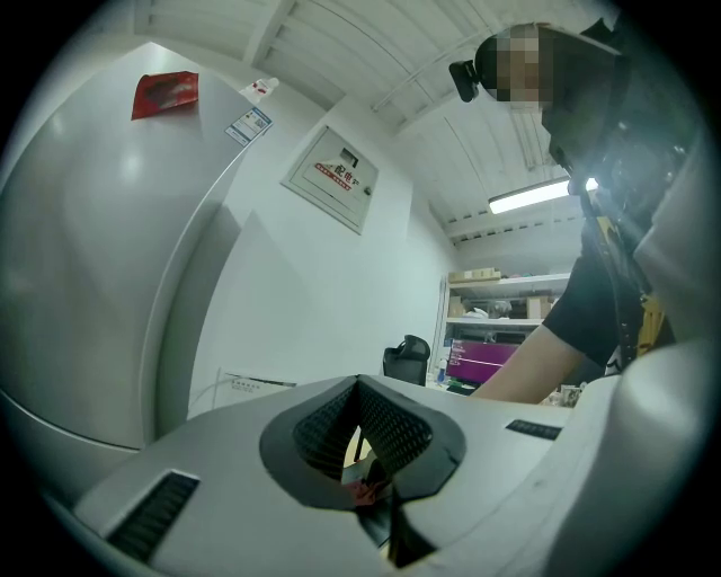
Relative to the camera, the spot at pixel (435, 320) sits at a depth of 1.9 m.
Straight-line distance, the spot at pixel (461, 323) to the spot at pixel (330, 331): 1.8 m.
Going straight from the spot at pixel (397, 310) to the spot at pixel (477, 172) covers 1.8 m.
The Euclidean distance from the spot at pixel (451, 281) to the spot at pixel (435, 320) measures 0.5 m.
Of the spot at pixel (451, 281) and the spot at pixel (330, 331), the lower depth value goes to the spot at pixel (330, 331).
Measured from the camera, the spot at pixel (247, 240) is 0.6 m away.
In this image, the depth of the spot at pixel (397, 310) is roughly 1.4 m.
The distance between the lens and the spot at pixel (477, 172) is 1.4 m.
